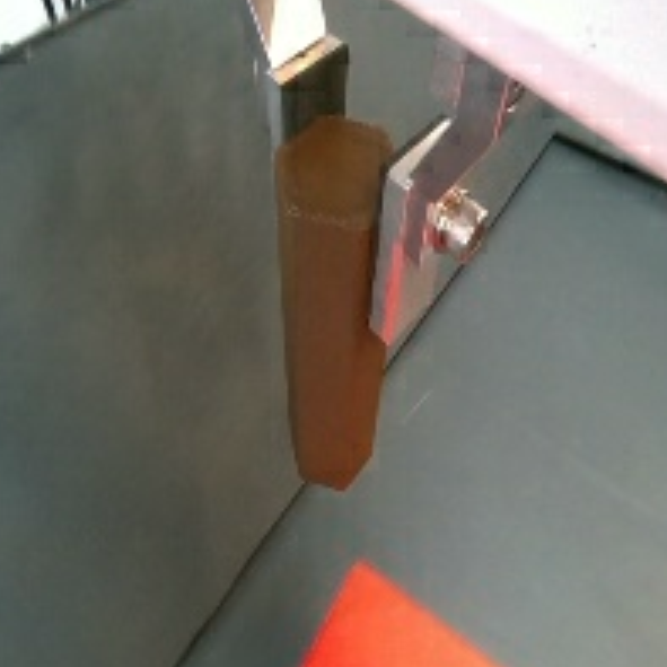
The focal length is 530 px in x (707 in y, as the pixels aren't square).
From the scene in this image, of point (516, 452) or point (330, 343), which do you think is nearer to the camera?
point (330, 343)

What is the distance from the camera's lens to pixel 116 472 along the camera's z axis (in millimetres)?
234

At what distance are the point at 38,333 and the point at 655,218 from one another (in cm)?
45.4

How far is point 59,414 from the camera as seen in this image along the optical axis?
221 millimetres

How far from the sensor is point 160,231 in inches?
10.15

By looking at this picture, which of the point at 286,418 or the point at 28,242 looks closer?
the point at 28,242

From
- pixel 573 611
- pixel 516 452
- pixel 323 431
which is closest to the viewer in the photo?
pixel 323 431

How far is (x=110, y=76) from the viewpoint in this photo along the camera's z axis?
0.822 ft

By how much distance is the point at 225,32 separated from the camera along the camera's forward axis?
0.29 meters

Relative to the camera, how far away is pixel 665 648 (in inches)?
10.21

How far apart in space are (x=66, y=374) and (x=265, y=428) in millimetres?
102

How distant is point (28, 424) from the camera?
214 millimetres

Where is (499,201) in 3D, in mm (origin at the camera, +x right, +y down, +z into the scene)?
(133, -79, 434)

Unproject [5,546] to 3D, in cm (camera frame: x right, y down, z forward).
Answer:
(-13.2, 6.4, 20.4)

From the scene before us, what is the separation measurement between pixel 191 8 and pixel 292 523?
0.21 meters

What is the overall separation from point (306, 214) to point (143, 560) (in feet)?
0.57

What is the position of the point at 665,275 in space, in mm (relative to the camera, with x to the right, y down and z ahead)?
(249, -32, 406)

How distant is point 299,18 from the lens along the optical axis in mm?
127

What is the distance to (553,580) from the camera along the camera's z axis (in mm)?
277

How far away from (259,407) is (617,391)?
232 mm

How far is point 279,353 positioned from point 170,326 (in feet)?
0.20

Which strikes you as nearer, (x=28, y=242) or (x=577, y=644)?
(x=28, y=242)

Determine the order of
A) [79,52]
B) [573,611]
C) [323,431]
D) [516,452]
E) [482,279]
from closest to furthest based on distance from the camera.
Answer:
[323,431], [79,52], [573,611], [516,452], [482,279]
